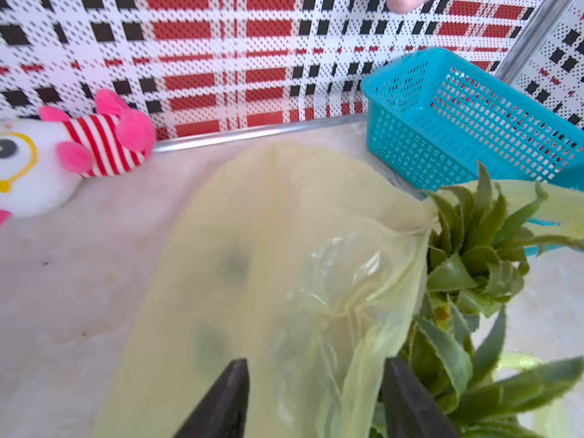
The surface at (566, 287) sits 0.39 meters from the camera.
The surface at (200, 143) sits 0.46 meters from the camera.
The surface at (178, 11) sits 0.35 meters from the camera.
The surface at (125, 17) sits 0.34 meters from the camera.
